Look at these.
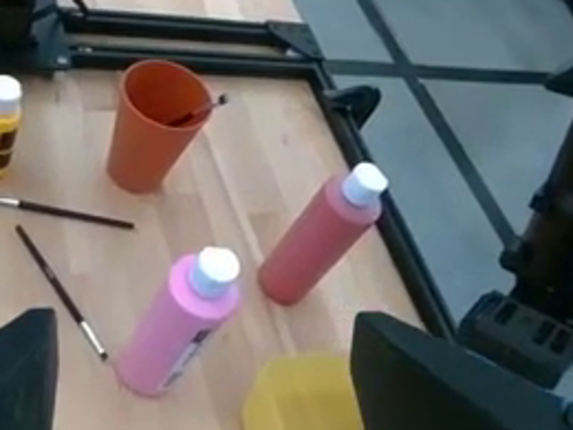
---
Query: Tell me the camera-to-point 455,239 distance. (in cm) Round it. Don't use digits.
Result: Two hundred eighteen centimetres
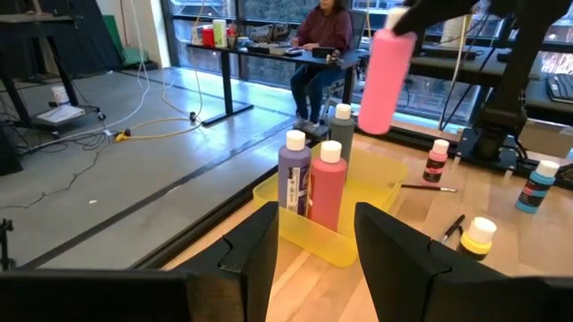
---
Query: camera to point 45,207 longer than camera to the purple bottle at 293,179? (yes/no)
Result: Yes
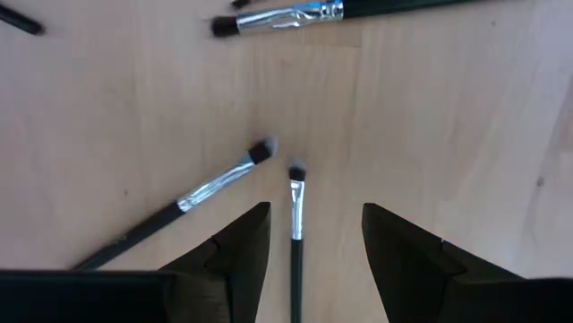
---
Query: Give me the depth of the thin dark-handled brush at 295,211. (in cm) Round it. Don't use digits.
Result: Fourteen centimetres
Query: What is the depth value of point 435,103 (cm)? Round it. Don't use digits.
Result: Thirteen centimetres
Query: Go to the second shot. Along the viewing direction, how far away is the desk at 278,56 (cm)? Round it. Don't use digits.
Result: Two hundred eighteen centimetres
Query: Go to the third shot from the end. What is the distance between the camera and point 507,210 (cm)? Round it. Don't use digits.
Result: Two hundred thirty-seven centimetres
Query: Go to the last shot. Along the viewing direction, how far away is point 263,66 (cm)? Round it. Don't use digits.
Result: Twelve centimetres
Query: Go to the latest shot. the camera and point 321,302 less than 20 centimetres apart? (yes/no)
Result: Yes
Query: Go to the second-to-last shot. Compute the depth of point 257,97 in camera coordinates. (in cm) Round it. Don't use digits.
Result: Three hundred seventy-seven centimetres
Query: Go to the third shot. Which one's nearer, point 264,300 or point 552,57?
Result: Point 552,57
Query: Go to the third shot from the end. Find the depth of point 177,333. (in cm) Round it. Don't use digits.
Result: Forty-eight centimetres
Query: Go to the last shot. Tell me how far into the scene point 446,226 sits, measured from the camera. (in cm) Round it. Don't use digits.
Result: Fifteen centimetres
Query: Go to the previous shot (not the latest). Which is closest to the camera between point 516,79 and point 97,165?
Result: Point 516,79
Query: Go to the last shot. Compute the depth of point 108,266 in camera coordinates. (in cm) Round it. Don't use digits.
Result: Fifteen centimetres
